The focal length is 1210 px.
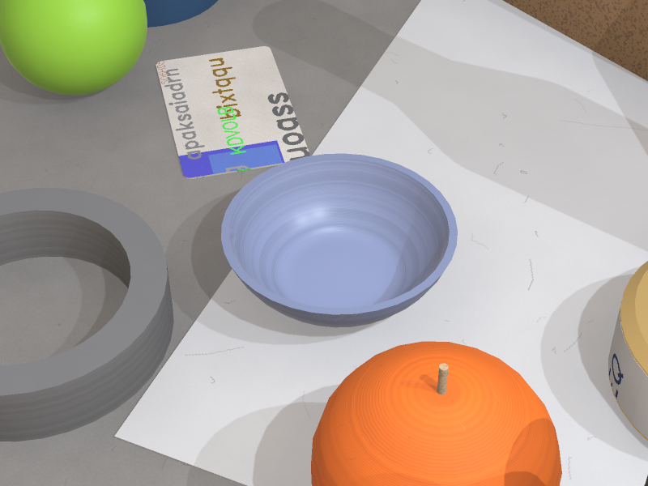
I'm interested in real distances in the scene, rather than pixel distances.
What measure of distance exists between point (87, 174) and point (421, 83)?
0.15 metres

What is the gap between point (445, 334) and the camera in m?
0.44

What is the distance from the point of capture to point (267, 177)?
1.507 feet

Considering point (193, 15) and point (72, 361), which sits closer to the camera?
point (72, 361)

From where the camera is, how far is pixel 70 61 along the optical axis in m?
0.51

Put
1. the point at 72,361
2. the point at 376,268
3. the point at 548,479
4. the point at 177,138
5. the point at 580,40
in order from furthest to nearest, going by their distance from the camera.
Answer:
the point at 580,40
the point at 177,138
the point at 376,268
the point at 72,361
the point at 548,479

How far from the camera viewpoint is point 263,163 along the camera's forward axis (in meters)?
0.51

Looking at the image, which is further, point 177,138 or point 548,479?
point 177,138

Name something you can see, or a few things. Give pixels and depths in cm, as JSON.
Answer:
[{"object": "bowl", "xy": [338, 238], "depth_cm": 46.7}]

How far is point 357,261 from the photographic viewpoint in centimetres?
45.8

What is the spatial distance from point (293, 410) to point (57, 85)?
19.5 cm

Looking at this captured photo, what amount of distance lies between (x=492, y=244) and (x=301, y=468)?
0.13 meters

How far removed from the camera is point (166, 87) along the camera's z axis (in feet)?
1.79

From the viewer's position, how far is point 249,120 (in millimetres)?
529

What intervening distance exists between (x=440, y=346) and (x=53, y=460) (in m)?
0.14

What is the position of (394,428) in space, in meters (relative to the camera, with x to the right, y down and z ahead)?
(0.019, 0.050, 0.326)

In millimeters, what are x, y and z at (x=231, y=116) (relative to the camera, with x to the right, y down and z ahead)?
(-41, -56, 531)

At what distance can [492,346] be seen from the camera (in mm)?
432
